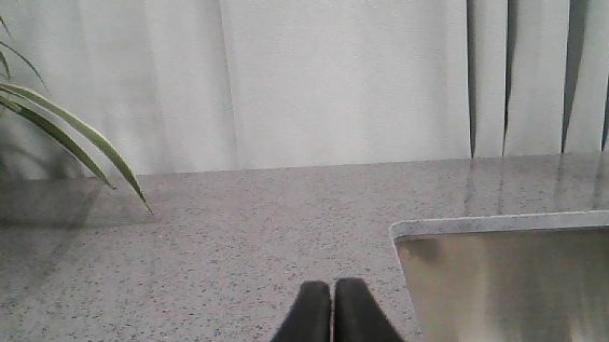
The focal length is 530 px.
### What's the straight-line gap from fingertip to the green leaf at column 92, row 135?
The fingertips are 36.9 centimeters from the green leaf at column 92, row 135.

